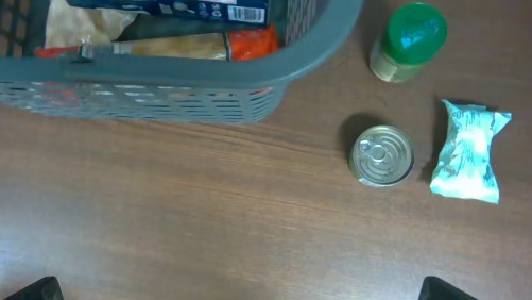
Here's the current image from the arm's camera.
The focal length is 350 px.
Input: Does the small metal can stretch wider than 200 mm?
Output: no
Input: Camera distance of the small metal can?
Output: 430 mm
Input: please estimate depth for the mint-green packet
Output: 421 mm
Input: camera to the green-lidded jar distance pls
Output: 391 mm
